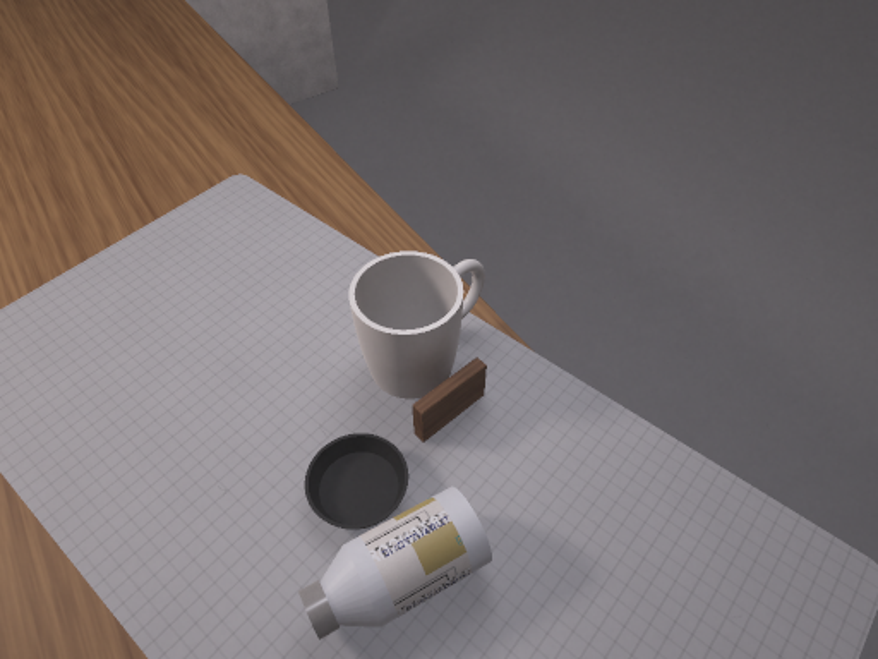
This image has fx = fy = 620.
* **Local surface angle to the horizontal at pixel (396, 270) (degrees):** 89°
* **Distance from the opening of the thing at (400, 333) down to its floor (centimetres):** 8.6 centimeters
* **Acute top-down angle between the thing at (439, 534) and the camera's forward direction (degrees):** 61°
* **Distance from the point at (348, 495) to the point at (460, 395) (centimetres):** 10.7 centimeters
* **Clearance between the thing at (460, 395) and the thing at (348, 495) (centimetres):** 2.3 centimeters
